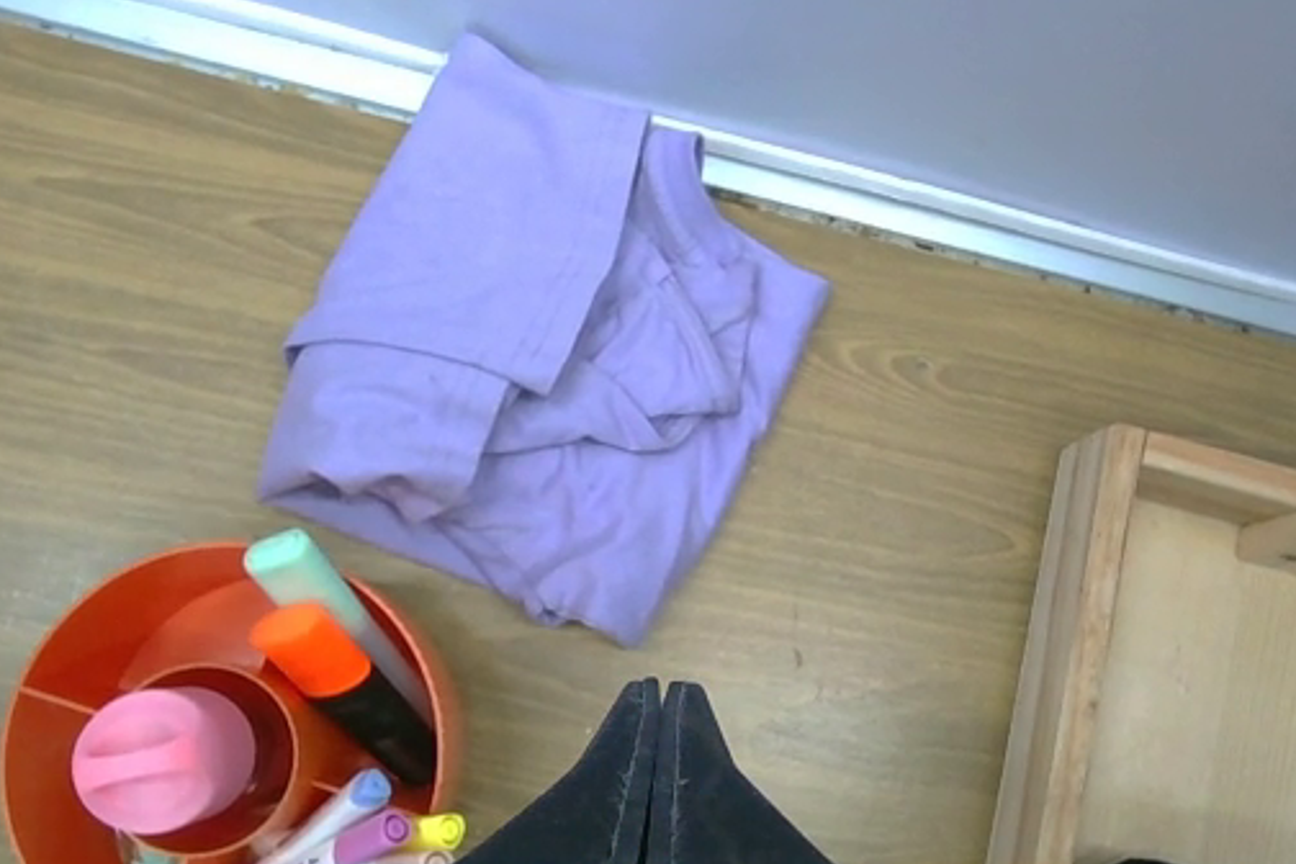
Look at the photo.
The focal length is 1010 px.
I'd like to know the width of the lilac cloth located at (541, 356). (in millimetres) 200 millimetres
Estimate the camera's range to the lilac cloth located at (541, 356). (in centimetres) 42.3 centimetres
